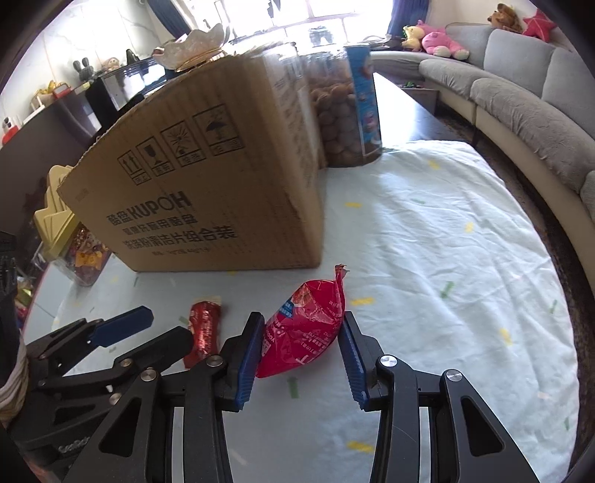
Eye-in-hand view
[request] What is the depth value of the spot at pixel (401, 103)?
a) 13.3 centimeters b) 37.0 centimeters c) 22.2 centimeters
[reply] b)
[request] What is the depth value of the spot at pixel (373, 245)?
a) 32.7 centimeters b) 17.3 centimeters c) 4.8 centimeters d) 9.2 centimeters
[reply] b)
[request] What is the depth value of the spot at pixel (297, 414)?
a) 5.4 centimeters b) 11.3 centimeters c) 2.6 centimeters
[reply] b)
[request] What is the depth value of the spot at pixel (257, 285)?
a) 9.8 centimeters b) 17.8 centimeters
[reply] b)
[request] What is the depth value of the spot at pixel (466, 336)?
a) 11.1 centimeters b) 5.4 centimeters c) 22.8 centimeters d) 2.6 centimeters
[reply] a)
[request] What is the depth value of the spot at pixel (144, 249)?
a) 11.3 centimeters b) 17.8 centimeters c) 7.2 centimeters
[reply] b)
